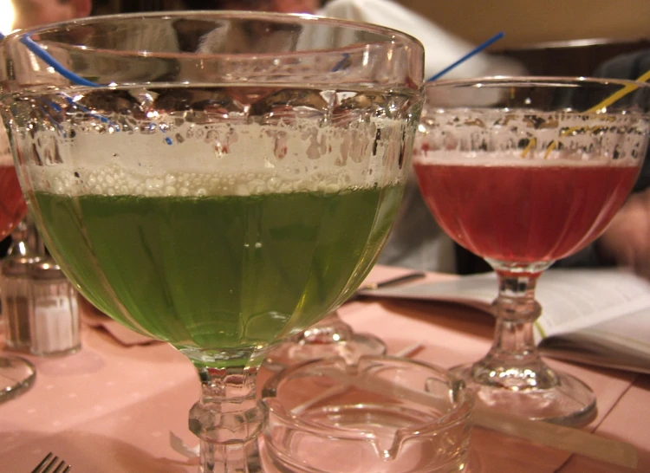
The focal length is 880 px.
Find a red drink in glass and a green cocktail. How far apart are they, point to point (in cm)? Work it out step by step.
Red drink in glass: at (524, 204), depth: about 41.3 cm
Green cocktail: at (215, 178), depth: about 29.1 cm
Difference across the image: about 13.0 cm
Depth difference = 41.3 - 29.1 = 12.2 cm
Straight-line distance = sqrt(difference across the image^2 + depth difference^2) = sqrt(13.0^2 + 12.2^2) = 17.8 cm
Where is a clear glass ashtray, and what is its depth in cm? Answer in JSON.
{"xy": [367, 418], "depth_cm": 39.4}
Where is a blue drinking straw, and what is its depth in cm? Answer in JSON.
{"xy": [468, 55], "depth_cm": 42.8}
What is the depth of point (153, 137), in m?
0.288
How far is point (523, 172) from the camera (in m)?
0.410
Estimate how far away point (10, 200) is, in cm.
41.6
